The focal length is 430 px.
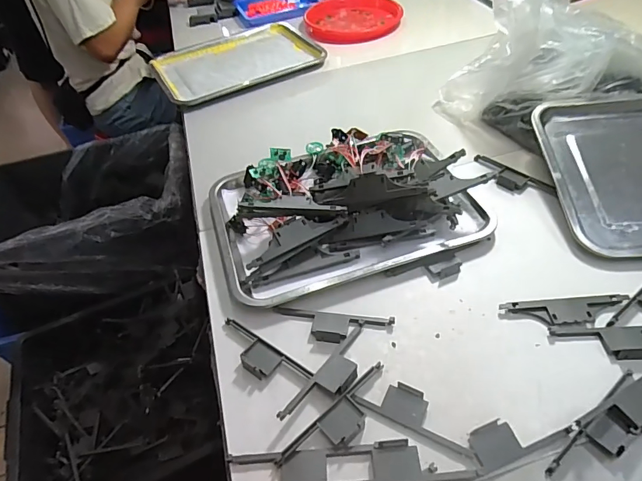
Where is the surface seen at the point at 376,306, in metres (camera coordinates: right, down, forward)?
(0.065, 0.077, 0.498)

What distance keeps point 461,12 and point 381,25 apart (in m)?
0.214

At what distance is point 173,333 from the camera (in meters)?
0.882

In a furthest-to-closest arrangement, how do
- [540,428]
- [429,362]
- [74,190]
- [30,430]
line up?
1. [74,190]
2. [30,430]
3. [429,362]
4. [540,428]

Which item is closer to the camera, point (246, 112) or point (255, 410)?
point (255, 410)

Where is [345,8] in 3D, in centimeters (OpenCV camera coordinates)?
(6.5, -61.1, 112.2)

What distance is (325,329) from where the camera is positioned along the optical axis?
475mm

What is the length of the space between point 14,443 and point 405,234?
754mm

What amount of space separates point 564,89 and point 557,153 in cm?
13.2

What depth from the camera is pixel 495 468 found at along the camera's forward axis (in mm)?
369

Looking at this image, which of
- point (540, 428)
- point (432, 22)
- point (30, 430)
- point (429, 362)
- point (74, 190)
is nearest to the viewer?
point (540, 428)

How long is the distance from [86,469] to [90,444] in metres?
0.062

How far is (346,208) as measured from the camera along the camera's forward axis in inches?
21.19

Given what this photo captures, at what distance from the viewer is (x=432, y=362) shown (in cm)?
44.6

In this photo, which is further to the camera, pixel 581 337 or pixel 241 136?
pixel 241 136

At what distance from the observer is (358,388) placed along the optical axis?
427 mm

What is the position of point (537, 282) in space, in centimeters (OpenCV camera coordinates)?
(25.6, 4.9, 50.4)

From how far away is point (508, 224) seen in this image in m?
0.577

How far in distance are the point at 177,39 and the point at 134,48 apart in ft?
0.876

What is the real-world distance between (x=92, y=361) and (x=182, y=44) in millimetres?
823

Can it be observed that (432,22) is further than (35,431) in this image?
Yes

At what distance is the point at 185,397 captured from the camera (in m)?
0.826

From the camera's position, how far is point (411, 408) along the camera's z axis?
407 millimetres
